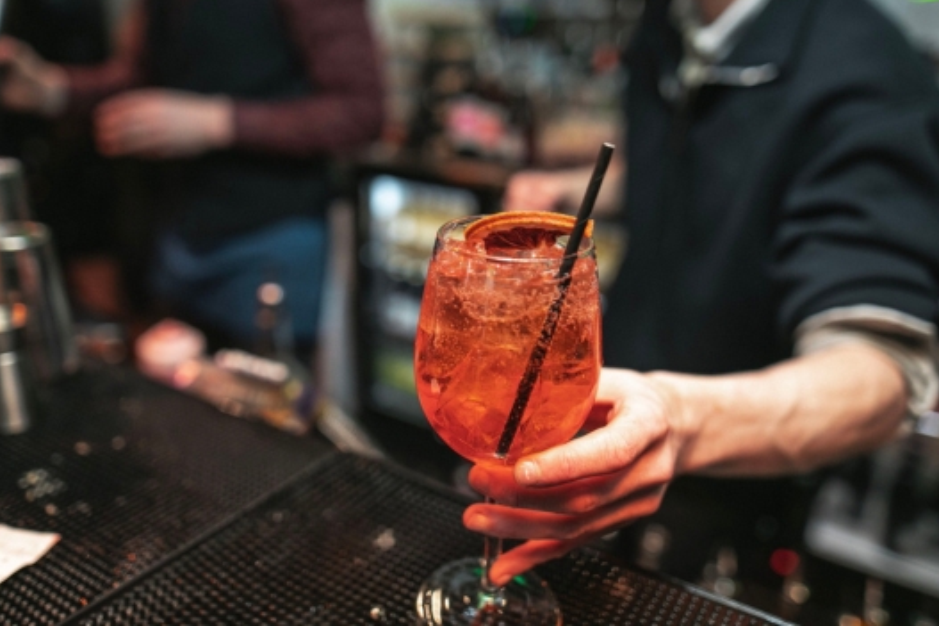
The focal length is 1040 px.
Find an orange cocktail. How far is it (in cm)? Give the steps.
Position in the image: (501, 346)
Endpoints: (505, 252), (508, 459)
Size in the image = √((508 - 505)² + (459 - 252)²) = 207 px
True size ≈ 9.9 cm
Distance = focal length · true size / size in the image = 1040 · 9.9 / 207 = 49.7 cm
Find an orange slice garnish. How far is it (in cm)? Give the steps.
Position in the image: (522, 230)
Endpoints: (464, 234), (594, 225)
Size in the image = √((594 - 464)² + (234 - 225)²) = 130 px
True size ≈ 6.4 cm
Distance = focal length · true size / size in the image = 1040 · 6.4 / 130 = 51.2 cm
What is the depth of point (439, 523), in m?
0.578
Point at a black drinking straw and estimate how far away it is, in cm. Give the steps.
Position in the image: (556, 305)
Endpoints: (503, 455), (610, 145)
Size in the image = √((610 - 503)² + (455 - 145)²) = 328 px
True size ≈ 15.1 cm
Distance = focal length · true size / size in the image = 1040 · 15.1 / 328 = 47.9 cm
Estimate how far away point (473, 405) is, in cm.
50.3
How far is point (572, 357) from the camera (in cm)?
49.4
